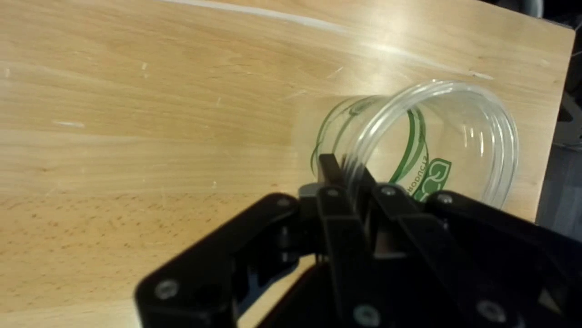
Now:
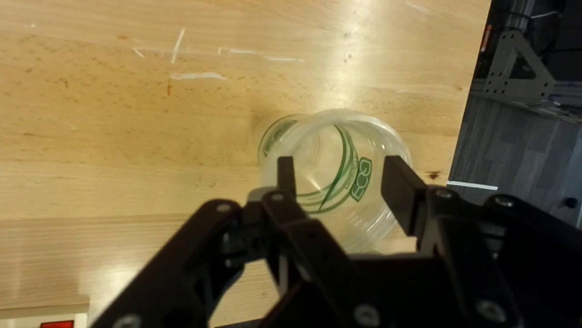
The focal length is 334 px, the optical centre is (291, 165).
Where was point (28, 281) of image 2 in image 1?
out of view
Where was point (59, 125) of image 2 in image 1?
hidden
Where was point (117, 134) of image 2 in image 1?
hidden
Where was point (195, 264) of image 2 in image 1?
on the gripper
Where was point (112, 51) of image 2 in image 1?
hidden
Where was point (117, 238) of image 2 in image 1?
out of view
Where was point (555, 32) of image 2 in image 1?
out of view
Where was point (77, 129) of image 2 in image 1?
hidden
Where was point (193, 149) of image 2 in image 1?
hidden
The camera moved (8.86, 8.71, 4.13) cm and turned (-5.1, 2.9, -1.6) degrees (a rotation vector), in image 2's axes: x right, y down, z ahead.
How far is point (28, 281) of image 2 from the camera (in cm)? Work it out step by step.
In image 1: out of view, so can't triangulate
Depth ≈ 25.2 cm
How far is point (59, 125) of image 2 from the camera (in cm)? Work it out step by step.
In image 1: hidden, so can't triangulate
Depth ≈ 23.6 cm
